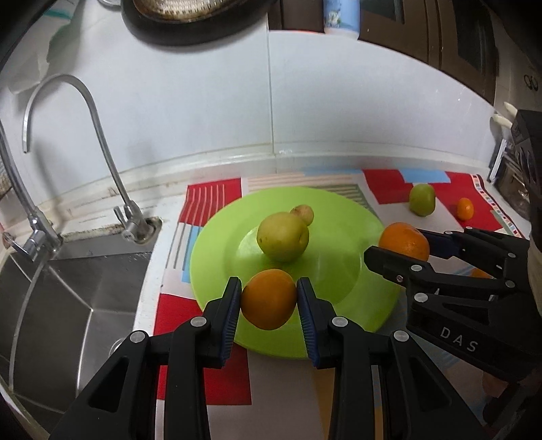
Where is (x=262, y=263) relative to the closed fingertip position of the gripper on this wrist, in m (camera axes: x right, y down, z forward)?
(-0.007, 0.000, 0.083)

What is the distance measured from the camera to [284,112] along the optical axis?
0.281 meters

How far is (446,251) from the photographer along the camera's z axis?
0.114m

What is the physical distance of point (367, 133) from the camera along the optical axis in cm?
31.3

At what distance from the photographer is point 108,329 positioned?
7.04 inches

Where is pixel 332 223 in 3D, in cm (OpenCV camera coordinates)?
(7.8, -0.8, 24.9)

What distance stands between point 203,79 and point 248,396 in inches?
14.38

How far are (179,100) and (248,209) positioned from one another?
0.197m

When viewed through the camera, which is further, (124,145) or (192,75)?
(124,145)

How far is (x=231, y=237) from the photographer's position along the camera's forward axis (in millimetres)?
233

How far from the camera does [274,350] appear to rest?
0.137 metres

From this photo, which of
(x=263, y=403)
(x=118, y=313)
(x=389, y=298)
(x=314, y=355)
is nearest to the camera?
(x=314, y=355)

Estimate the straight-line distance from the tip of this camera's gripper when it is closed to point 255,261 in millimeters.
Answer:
85

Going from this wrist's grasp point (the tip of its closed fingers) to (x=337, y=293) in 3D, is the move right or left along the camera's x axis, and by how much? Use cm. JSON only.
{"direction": "right", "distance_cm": 6.5}

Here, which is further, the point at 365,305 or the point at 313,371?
the point at 365,305

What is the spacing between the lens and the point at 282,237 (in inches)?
7.47

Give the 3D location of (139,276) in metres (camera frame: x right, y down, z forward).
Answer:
(-0.175, 0.063, 0.237)

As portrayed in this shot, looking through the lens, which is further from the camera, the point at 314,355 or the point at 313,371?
the point at 313,371

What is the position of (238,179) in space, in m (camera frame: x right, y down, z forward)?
(-0.047, -0.080, 0.320)

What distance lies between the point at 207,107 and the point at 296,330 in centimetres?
30.4

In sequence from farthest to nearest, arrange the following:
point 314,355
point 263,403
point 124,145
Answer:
point 124,145, point 263,403, point 314,355

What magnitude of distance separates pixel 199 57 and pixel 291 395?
0.392 meters

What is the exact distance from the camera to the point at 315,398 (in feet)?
0.384

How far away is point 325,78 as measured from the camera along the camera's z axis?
24.4 cm

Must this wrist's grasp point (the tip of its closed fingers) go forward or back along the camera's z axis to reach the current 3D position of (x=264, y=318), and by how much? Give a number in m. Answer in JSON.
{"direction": "back", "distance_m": 0.028}

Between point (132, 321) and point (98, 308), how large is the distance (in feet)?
0.236

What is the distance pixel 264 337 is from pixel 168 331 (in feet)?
0.268
